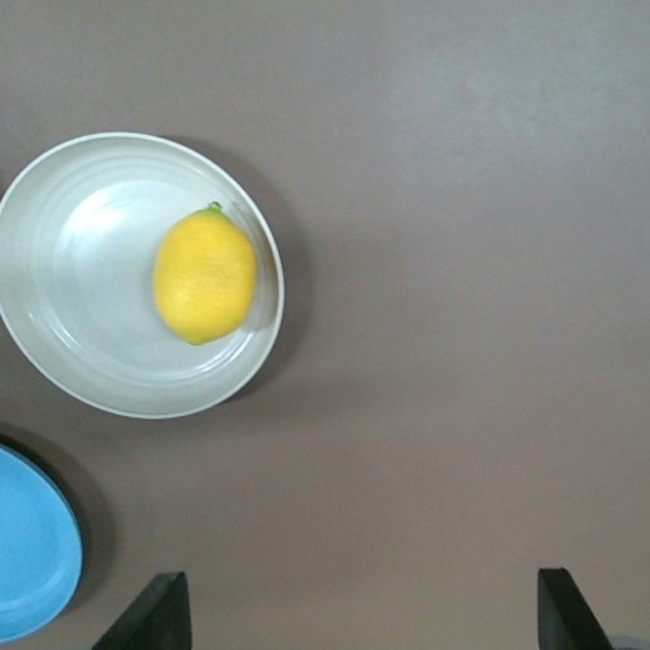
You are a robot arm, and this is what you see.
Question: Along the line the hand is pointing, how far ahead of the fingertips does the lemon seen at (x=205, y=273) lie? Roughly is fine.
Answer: 9 inches

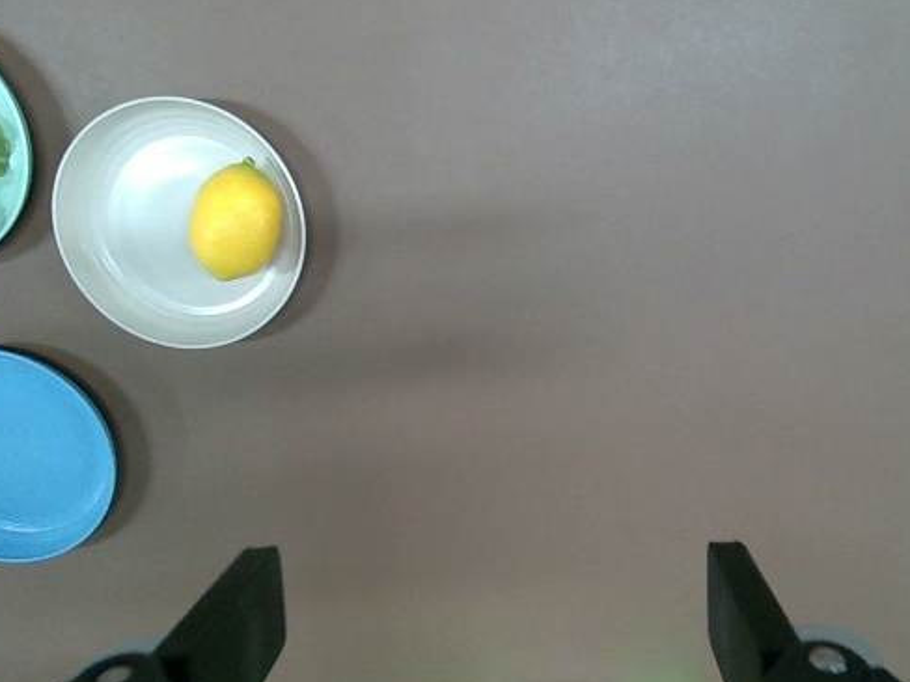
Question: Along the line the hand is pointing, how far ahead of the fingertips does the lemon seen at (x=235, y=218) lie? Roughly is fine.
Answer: 14 inches

